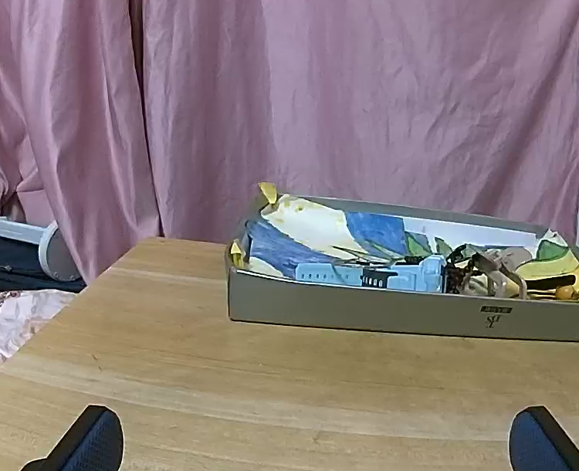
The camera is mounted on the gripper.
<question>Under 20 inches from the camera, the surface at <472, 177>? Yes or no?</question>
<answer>No.</answer>
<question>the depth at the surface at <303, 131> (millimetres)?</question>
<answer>954 millimetres.</answer>
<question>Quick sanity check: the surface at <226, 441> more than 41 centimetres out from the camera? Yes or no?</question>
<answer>No.</answer>
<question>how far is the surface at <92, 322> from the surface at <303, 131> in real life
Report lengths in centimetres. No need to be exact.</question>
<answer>73 centimetres.</answer>
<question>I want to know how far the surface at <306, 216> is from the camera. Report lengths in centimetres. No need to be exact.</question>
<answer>53 centimetres.</answer>
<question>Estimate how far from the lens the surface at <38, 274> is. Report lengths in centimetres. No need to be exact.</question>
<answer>81 centimetres.</answer>
